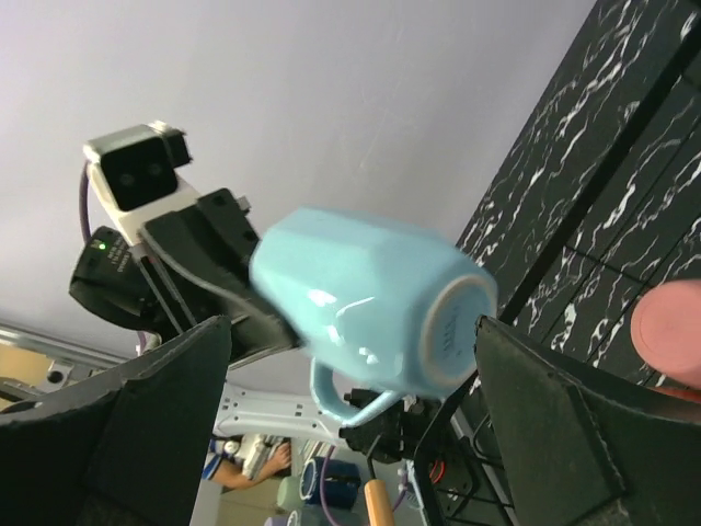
The horizontal direction the mug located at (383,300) must move in the image to reach the pink cup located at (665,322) is right.
the depth move for the mug to reach the pink cup, relative to the camera, is farther
